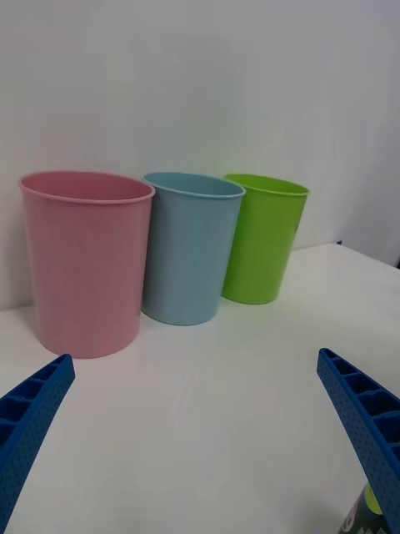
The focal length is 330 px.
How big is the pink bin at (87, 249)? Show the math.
True size ~ 26.5 cm
Opposite edges: (76, 356), (88, 173)
Size in the image = sqrt((88 - 76)**2 + (356 - 173)**2) = 183 px
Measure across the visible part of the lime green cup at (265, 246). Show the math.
True size ~ 26.3 cm
Opposite edges: (264, 302), (267, 176)
Size in the image = sqrt((267 - 264)**2 + (302 - 176)**2) = 126 px
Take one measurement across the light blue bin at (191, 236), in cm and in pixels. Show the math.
True size ~ 26.5 cm
Opposite edges: (191, 324), (194, 175)
Size in the image = sqrt((194 - 191)**2 + (324 - 175)**2) = 149 px
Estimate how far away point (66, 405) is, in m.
0.38
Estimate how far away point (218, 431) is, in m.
0.37
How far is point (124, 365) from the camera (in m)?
0.45
